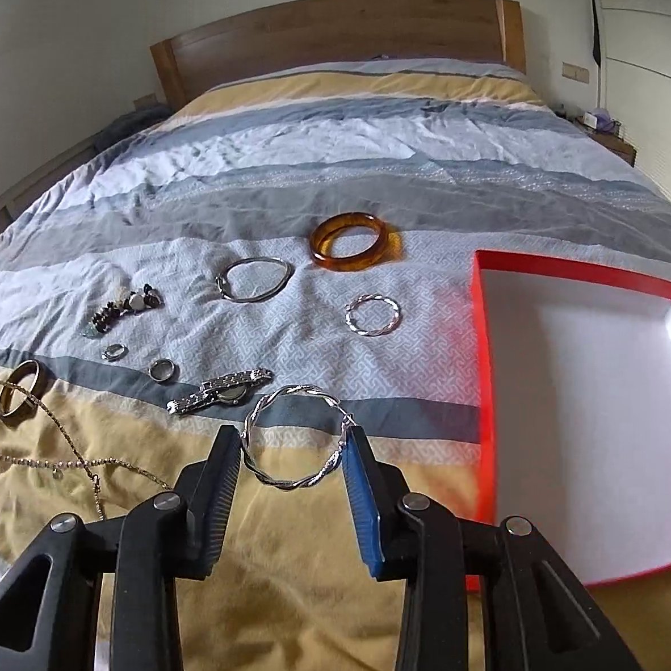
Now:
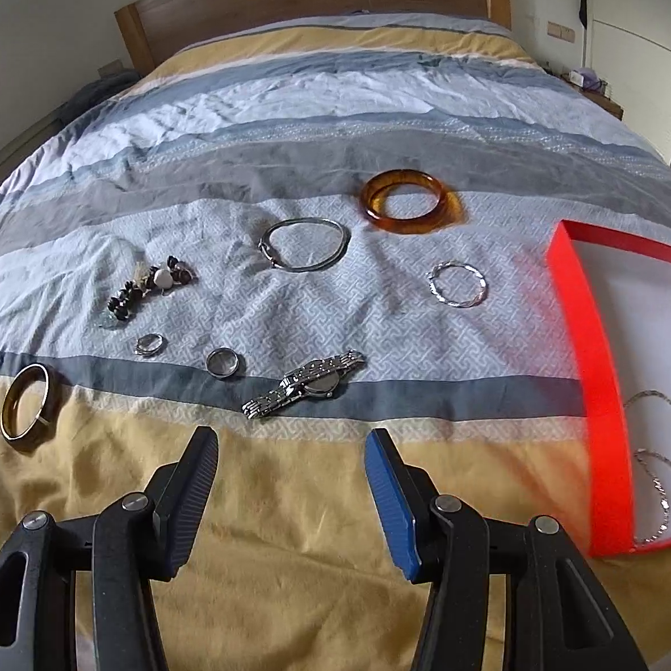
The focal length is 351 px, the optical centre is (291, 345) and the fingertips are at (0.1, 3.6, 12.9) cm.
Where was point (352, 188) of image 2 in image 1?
[306, 230]
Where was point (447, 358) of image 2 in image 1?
[341, 379]
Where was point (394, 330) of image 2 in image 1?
[298, 353]
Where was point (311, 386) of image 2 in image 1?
[222, 393]
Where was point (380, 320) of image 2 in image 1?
[289, 344]
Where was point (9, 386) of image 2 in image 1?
[9, 376]
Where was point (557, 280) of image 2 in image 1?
[475, 310]
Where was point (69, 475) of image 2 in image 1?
[36, 443]
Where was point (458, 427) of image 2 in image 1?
[335, 440]
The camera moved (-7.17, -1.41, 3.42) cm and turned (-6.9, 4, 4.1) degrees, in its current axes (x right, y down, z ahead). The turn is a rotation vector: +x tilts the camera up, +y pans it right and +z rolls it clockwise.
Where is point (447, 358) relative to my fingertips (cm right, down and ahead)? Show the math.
Match in image 1: (341, 379)
Lens distortion: too large to triangulate
Depth by eye ~ 18.3 cm
Right of the camera ~ 8.8 cm
Down from the camera ~ 0.7 cm
Offset = (right, down, depth) - fingertips = (8.8, 0.7, 18.3) - (0.1, 3.6, 12.9) = (8.7, -2.9, 5.4) cm
Is that point where the fingertips would close? no
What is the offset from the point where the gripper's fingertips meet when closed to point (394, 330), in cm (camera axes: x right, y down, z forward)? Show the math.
Match in image 1: (298, 353)
Lens distortion: small
Without the rotation = (298, 353) rotated by (6.9, -4, -4.1) degrees = (272, 311)
Disparity in x = 272 - 394 = -122 px
Pixels from centre = 272 - 291 = -19 px
Depth = (focal length * move right - pixels from centre * move ahead) / disparity = (351 * (-7.17) - (-19) * 3.42) / (-122) = (-2516.67 - (-64.98)) / (-122) = -2451.69 / (-122) = 20.1 cm
Right of the camera ~ 6.1 cm
Down from the camera ~ -0.9 cm
Offset = (right, down, depth) - fingertips = (6.1, -0.9, 20.1) - (0.1, 3.6, 12.9) = (6.0, -4.5, 7.2) cm
Is that point where the fingertips would close? no
